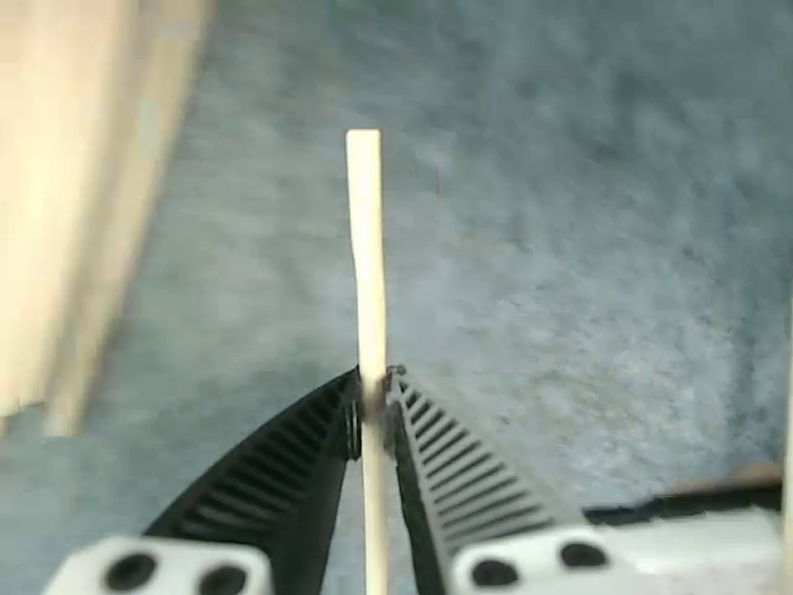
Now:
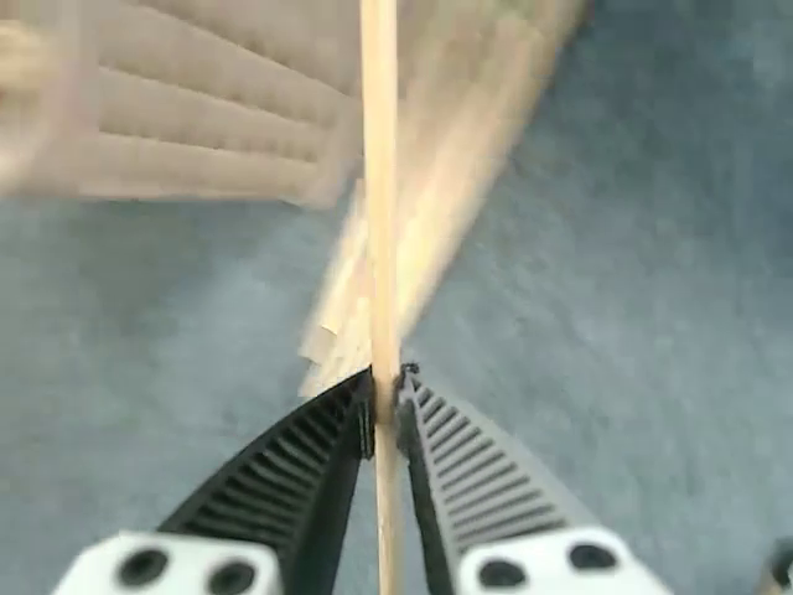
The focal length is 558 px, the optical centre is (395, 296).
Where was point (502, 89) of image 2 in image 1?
out of view
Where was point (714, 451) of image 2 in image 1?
[530, 439]
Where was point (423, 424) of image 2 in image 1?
on the gripper
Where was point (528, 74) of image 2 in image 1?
out of view
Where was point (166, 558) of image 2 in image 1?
on the gripper
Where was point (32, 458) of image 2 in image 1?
out of view
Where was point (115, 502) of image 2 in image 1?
out of view
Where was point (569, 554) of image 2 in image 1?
on the gripper
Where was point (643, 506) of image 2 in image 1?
hidden
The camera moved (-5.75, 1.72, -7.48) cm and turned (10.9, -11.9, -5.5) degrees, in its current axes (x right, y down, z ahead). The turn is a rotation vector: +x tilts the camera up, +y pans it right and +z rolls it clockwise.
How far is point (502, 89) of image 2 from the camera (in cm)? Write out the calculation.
Match in image 1: out of view, so can't triangulate
Depth ≈ 22.0 cm
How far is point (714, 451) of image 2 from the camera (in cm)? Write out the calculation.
Match in image 1: (530, 439)
Lens distortion: small
Corrected for the turn = (530, 439) rotated by (-10.9, 11.9, 5.5) degrees = (655, 597)
Shift in y = 597 − 451 = 146 px
Pixels from centre = 597 − 296 = 301 px
Depth = (focal length × move down − pixels from centre × move ahead) ÷ shift = (558 × 1.72 − 301 × (-7.48)) ÷ 146 = (959.76 − (-2251.48)) ÷ 146 = 3211.24 ÷ 146 = 22.0 cm
